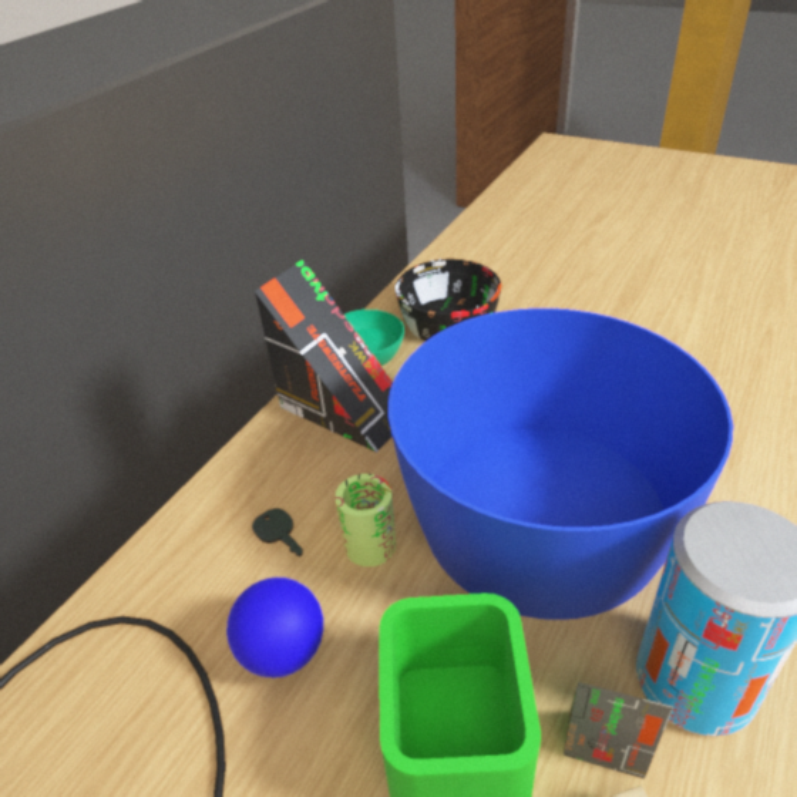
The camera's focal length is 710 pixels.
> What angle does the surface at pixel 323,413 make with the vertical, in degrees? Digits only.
0
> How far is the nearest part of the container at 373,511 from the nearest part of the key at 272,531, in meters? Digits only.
0.029
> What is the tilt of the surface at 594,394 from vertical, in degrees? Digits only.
11
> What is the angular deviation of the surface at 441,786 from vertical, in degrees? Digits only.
0
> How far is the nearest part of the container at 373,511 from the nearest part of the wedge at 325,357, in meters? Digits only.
0.074
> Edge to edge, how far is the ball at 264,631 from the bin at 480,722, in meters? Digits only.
0.042
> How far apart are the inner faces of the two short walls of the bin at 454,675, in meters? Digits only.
0.078
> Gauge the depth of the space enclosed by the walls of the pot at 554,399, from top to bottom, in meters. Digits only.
0.103
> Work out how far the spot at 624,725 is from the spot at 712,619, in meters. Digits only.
0.069
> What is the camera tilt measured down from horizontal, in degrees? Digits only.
40
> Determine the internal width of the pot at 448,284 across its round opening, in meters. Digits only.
0.094
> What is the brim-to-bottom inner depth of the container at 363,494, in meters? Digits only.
0.047
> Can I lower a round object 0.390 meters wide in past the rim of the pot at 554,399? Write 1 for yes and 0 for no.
0
